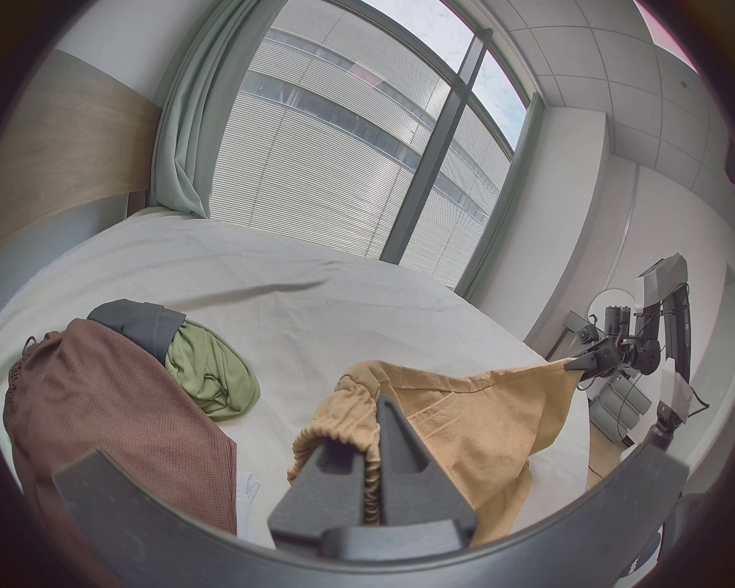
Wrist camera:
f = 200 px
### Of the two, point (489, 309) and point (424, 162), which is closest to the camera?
Point (424, 162) is nearer.

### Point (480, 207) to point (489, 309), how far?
~1.04 m

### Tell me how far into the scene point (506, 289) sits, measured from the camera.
Maybe 1.75 m.

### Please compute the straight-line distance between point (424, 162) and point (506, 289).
Best guess: 1.43 m.

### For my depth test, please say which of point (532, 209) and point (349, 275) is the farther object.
point (532, 209)

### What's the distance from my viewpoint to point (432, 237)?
Its depth is about 1.60 m.

